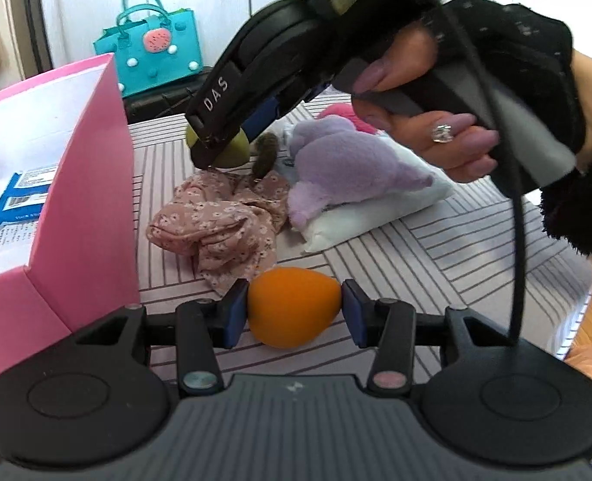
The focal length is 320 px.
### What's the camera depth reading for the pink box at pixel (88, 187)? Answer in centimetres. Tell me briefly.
Somewhere near 12.2 cm.

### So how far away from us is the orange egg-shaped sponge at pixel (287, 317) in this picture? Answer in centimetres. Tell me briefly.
The depth is 12.9 cm.

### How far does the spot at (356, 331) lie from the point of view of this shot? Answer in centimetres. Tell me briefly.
About 11.0 cm.

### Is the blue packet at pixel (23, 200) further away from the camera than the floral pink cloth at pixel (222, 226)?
Yep.

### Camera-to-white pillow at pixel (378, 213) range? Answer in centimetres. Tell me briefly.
Roughly 21.3 cm.

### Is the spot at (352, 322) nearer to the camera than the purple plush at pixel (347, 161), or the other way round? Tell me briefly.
I'd say the spot at (352, 322).

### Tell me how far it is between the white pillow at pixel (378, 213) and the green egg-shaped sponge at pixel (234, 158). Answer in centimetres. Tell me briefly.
Best guess: 10.6 cm.

